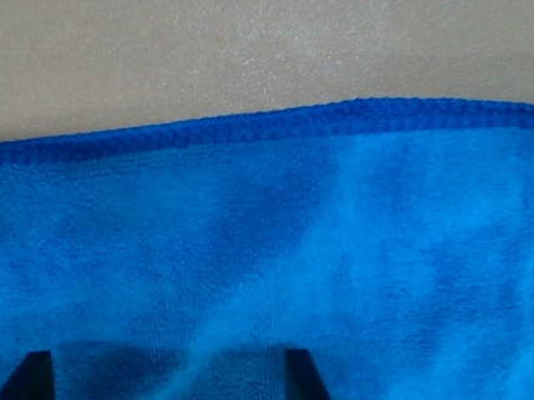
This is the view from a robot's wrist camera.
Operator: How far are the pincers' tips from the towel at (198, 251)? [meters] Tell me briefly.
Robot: The straight-line distance between the gripper tips and the towel at (198, 251) is 0.044 meters.
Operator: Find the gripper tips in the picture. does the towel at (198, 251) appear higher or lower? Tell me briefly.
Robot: The towel at (198, 251) is higher in the picture.
